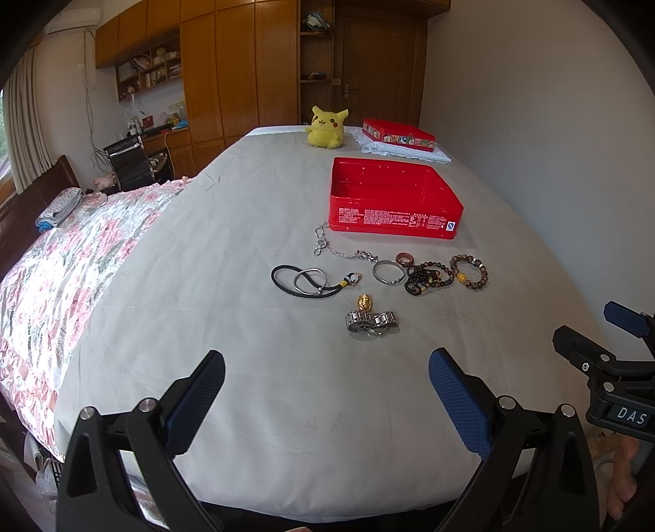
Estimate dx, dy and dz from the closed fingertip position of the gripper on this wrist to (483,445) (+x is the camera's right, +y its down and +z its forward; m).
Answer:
(0.049, 0.018, -0.076)

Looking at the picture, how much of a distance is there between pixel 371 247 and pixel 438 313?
158mm

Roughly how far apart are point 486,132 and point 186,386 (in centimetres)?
193.5

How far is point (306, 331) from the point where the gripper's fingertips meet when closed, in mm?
164

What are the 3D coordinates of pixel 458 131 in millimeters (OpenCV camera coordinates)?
(1082, -1217, 1604)

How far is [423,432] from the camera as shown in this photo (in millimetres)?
202

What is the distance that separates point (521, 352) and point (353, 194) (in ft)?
1.523

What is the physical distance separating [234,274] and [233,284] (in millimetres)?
23

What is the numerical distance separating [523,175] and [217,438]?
1616mm

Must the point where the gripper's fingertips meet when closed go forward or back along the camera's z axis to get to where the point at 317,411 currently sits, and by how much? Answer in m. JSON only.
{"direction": "forward", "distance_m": 0.091}

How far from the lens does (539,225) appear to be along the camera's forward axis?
93.4cm

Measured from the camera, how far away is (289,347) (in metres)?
0.274

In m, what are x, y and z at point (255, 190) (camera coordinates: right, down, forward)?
(-0.173, -0.210, 0.556)

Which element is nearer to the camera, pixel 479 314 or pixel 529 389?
pixel 529 389

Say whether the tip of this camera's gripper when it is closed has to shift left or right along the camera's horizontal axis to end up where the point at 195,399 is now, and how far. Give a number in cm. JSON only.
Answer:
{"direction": "left", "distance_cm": 4.9}

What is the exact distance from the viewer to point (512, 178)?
1.091 m

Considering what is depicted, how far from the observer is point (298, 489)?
0.165 meters

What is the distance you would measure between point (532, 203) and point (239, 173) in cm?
138.9

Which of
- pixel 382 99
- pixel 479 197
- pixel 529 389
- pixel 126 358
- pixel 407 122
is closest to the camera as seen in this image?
pixel 529 389

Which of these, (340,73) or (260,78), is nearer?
(260,78)

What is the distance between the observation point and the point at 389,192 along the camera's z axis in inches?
22.20

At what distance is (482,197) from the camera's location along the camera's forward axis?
602 mm

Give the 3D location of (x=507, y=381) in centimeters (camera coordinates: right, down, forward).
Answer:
(22.2, 12.7, 23.1)

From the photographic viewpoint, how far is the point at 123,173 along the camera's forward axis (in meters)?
1.642

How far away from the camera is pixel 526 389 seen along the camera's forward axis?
0.218 metres

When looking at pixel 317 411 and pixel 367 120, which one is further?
pixel 367 120

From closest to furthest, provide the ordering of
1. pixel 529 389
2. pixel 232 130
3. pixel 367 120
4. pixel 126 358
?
pixel 529 389 → pixel 126 358 → pixel 367 120 → pixel 232 130
